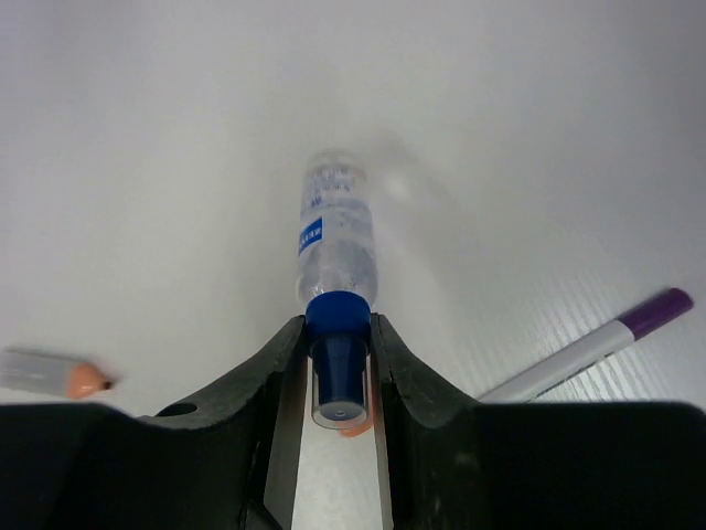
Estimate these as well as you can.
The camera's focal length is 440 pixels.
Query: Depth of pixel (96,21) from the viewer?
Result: 32 centimetres
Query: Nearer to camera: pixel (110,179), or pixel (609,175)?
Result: Pixel (609,175)
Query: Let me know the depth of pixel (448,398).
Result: 8 centimetres
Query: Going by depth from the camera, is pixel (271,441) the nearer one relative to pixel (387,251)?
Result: Yes
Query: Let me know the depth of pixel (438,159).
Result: 24 centimetres
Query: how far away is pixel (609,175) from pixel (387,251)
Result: 12 centimetres
